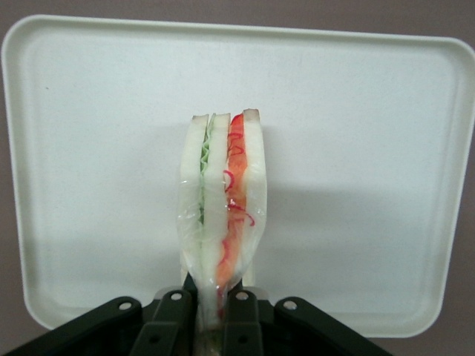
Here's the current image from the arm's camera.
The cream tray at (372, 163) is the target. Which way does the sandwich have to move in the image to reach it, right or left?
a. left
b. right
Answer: b
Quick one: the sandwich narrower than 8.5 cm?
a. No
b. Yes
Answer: b
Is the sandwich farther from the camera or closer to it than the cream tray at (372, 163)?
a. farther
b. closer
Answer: b
